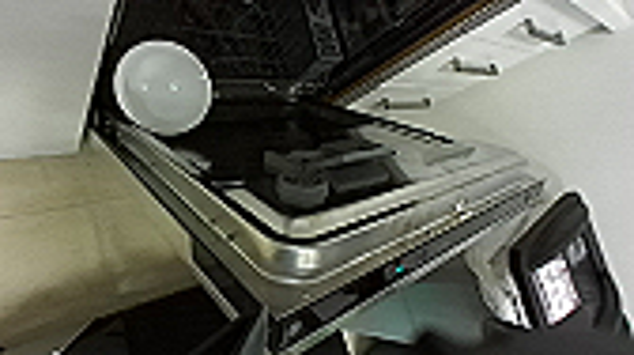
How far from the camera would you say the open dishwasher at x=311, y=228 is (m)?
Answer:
Somewhere near 0.321 m.
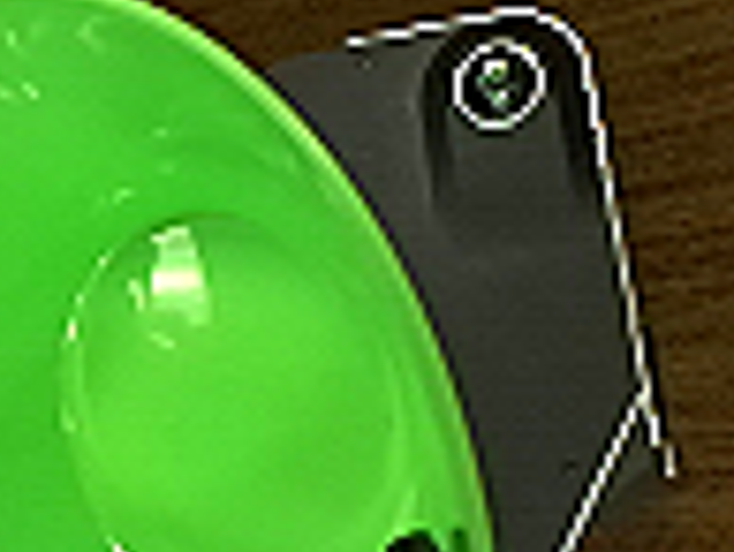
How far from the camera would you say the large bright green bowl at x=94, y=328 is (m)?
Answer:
Somewhere near 0.180 m.
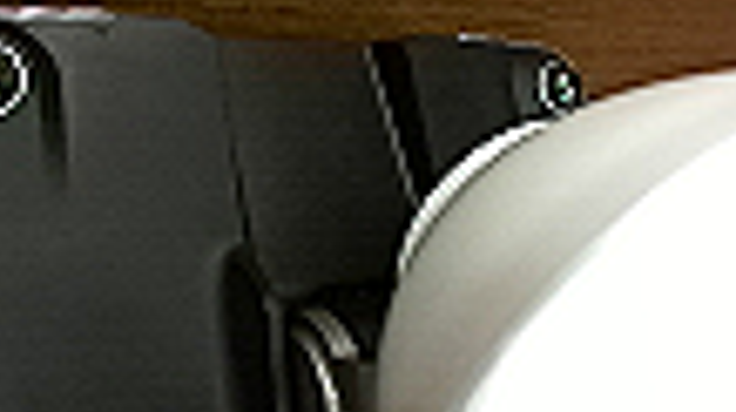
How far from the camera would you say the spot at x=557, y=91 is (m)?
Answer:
Somewhere near 0.671 m.
